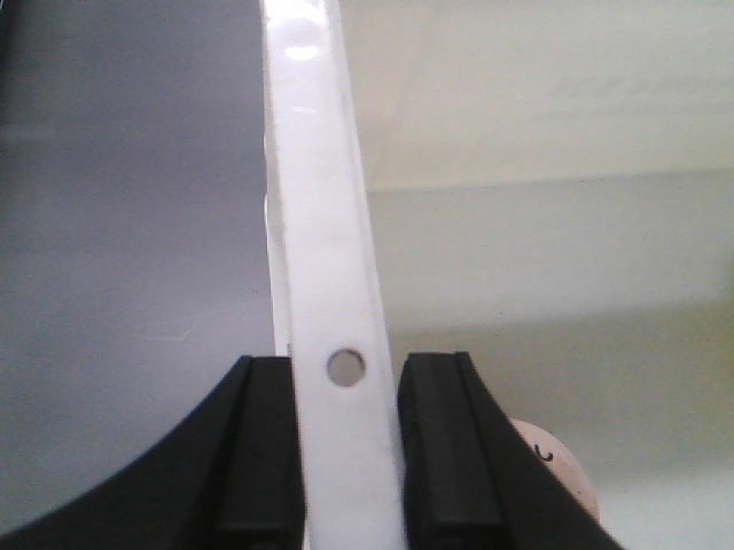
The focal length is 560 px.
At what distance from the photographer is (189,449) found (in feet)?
0.267

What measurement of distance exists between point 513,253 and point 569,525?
29.7 centimetres

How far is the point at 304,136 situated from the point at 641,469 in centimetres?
30.8

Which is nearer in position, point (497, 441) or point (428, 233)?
point (497, 441)

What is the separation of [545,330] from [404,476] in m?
0.277

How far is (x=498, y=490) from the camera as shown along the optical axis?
0.251 feet

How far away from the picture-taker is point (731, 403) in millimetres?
338

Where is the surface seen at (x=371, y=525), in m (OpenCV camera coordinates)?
(0.003, 0.041, 0.084)

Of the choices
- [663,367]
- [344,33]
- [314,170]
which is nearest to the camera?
[314,170]

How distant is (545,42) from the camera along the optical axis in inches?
9.81

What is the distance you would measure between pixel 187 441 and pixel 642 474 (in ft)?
1.037

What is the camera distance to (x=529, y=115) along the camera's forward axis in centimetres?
30.2

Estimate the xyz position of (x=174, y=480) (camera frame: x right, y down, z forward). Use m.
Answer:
(-0.023, 0.030, 0.075)

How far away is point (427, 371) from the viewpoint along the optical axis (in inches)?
3.93

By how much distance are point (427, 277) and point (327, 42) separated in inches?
9.56

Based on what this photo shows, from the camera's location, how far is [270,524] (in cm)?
7.5

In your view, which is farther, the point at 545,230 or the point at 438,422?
the point at 545,230

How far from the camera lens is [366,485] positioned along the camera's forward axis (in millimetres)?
86

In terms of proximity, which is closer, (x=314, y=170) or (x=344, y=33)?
(x=314, y=170)

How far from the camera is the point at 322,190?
10.5cm

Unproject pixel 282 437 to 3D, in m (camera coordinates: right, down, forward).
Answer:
(-0.011, 0.029, 0.088)

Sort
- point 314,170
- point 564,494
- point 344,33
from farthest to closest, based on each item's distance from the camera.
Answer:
point 344,33 > point 314,170 > point 564,494

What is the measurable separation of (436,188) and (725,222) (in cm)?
19.4
